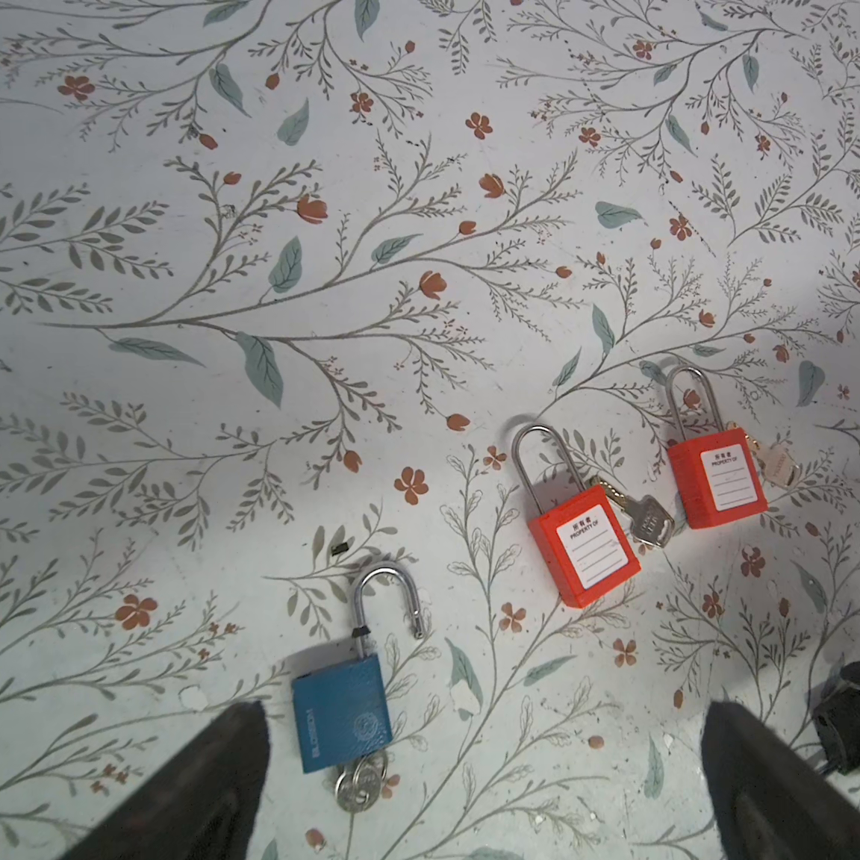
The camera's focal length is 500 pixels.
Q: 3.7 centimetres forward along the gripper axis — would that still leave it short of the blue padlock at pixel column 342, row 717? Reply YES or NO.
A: YES
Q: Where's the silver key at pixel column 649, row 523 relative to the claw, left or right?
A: right
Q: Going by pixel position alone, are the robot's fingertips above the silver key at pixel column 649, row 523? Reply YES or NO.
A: NO
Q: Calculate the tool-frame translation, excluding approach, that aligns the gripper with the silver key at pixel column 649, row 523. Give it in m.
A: 0.093 metres to the right, 0.073 metres down
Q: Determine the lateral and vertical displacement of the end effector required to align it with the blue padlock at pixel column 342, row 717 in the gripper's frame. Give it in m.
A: 0.058 metres to the left, 0.103 metres down
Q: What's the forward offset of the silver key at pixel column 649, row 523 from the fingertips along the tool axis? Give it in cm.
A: 16.5 centimetres
